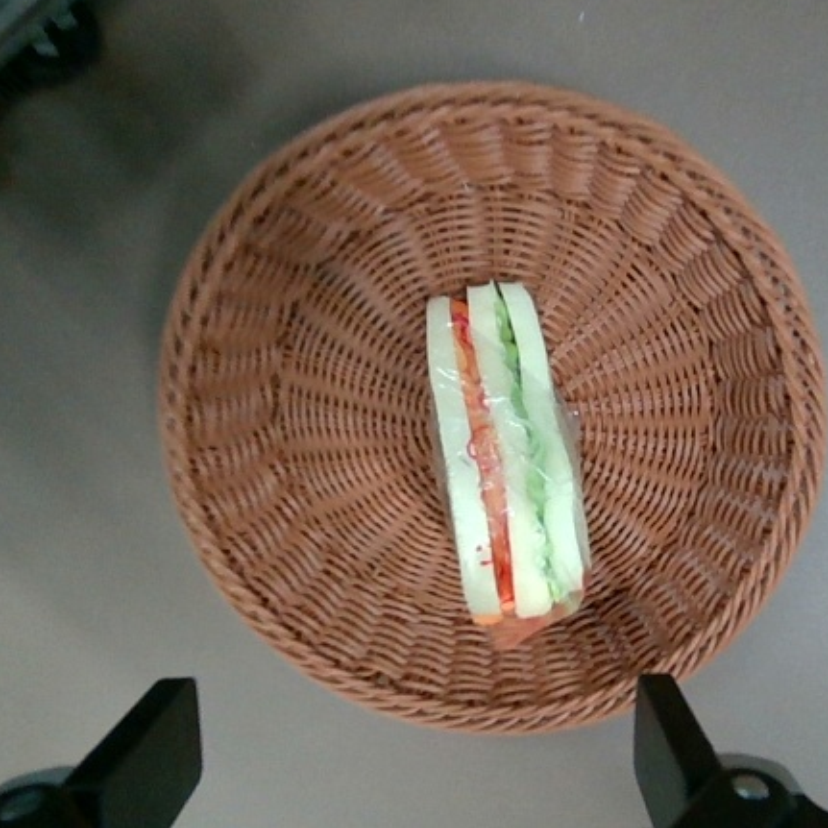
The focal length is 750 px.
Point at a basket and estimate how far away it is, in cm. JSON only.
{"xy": [285, 354], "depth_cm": 36.6}
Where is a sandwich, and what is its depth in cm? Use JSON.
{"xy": [510, 462], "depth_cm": 28.6}
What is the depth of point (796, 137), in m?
0.340
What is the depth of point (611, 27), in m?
0.332
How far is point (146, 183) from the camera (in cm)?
35.8
